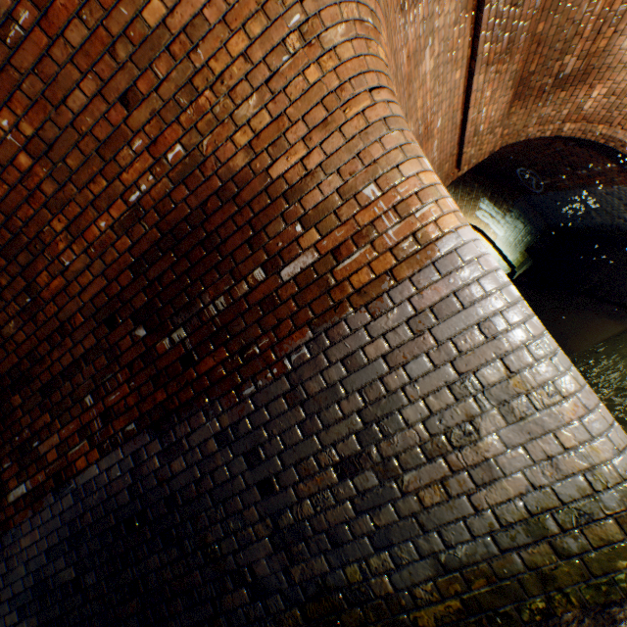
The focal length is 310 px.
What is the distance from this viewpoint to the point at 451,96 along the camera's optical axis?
4457mm

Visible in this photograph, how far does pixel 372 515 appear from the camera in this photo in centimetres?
161

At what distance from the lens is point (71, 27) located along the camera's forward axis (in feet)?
5.57

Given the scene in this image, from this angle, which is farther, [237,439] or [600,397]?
[600,397]

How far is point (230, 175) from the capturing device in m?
1.94

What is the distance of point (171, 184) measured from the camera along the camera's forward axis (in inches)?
79.1

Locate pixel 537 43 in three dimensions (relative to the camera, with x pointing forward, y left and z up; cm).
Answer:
(439, -314, 378)

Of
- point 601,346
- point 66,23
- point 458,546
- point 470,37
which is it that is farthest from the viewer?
point 601,346

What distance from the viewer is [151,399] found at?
2172 millimetres

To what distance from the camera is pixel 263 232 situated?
6.32 feet

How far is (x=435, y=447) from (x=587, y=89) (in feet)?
22.7

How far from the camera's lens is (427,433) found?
5.11ft

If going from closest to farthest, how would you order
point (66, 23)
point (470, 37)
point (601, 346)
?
point (66, 23) → point (470, 37) → point (601, 346)

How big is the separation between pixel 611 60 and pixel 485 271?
5897 millimetres

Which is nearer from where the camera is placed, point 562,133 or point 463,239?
point 463,239

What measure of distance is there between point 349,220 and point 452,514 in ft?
5.16

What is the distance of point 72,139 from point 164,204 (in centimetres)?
65

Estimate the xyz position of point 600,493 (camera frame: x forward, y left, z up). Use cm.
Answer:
(131, -119, -75)

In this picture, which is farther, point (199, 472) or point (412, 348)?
point (199, 472)

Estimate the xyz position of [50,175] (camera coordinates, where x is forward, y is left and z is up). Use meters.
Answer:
(2.04, 1.71, 0.90)

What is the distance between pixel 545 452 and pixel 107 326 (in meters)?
2.73

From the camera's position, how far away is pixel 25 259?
2268mm

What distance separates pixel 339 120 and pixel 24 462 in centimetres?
351
